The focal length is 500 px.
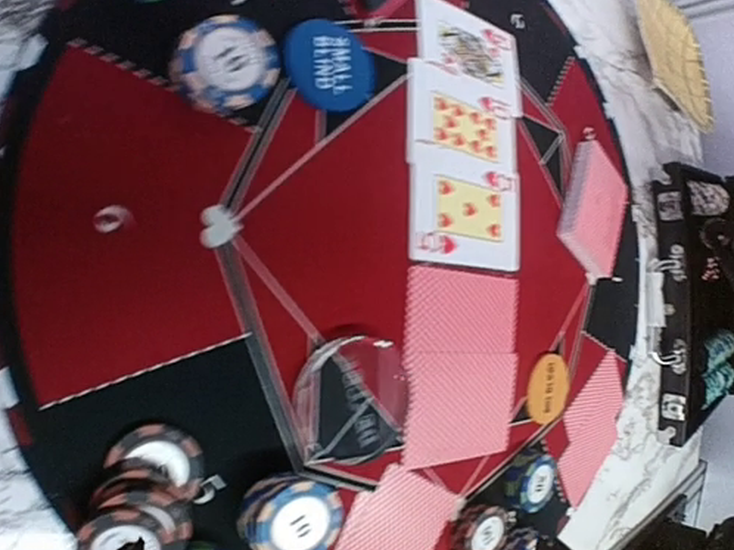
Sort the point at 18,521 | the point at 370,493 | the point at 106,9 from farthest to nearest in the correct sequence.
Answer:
the point at 370,493
the point at 106,9
the point at 18,521

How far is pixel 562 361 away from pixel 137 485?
11.04 inches

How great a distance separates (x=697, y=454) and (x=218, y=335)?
69.7cm

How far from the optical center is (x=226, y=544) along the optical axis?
0.621 feet

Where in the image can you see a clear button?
(355, 394)

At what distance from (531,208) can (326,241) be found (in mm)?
159

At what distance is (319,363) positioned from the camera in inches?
8.42

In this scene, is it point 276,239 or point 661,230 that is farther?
point 661,230

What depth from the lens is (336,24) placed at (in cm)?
23.0

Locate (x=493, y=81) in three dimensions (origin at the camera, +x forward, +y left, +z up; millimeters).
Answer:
(298, -81, 124)

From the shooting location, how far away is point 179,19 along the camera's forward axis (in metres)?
0.184

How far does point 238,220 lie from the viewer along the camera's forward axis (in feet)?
0.654

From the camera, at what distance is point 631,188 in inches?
16.40

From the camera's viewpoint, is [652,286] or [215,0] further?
[652,286]

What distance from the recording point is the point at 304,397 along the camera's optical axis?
0.210 m

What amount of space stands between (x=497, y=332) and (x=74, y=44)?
10.43 inches

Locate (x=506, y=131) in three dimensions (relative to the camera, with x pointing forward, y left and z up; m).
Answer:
(0.303, -0.089, 0.092)

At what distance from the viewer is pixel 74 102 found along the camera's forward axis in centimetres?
16.0
